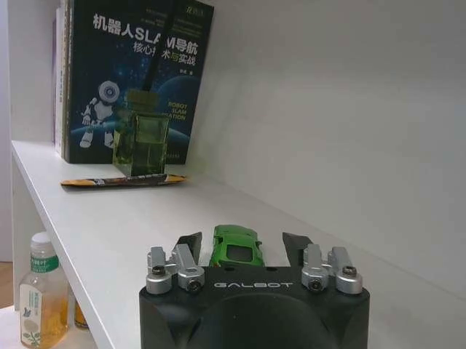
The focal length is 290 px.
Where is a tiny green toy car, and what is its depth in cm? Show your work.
Position in the image: (237, 243)
Edge pixels: (214, 245), (259, 245)
Span in the image = 259 - 214 = 45 px
Actual span ≈ 3.4 cm
Depth = focal length · actual span / span in the image = 290 · 3.4 / 45 = 21.9 cm
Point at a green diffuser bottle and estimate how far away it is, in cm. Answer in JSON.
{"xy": [141, 129], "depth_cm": 36.2}
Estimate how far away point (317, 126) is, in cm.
31.1
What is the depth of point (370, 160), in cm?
27.0
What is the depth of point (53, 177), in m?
0.344
